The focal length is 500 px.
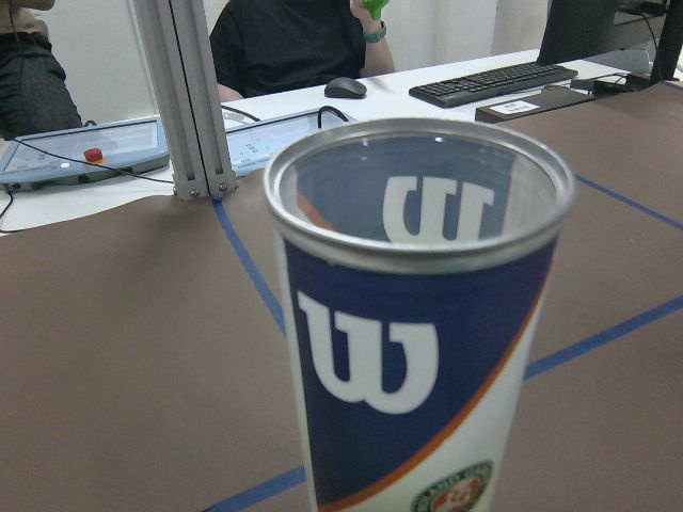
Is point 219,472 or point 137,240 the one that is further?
point 137,240

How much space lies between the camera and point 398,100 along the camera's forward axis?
1.19m

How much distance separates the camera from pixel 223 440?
0.31 m

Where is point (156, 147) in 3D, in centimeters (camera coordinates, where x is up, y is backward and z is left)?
(20.6, -92.4, 34.5)

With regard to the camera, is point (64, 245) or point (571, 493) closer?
point (571, 493)

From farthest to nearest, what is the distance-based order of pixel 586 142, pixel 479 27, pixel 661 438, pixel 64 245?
pixel 479 27 > pixel 586 142 > pixel 64 245 > pixel 661 438

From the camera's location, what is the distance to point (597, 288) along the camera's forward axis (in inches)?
16.31

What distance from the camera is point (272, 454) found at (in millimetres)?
298

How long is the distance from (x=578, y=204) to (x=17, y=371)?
540 mm

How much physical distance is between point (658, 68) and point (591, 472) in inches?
37.50

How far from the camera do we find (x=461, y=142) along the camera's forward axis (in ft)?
0.51

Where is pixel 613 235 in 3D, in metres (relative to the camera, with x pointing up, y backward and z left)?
(0.022, -0.479, -0.263)

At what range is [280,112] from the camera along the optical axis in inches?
45.34

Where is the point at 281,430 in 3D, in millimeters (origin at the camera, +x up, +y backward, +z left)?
(-109, -312, 38)

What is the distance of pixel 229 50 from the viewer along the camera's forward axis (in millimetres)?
1475

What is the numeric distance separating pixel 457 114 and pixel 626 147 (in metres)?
0.49

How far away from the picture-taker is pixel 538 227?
161 mm

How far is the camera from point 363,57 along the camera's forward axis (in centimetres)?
153.4

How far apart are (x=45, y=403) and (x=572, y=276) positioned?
421 mm

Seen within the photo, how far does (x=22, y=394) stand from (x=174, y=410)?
0.11 metres

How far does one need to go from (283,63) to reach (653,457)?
1.41 metres

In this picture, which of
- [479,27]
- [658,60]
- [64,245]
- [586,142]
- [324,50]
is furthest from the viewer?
[479,27]

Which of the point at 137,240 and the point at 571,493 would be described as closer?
the point at 571,493
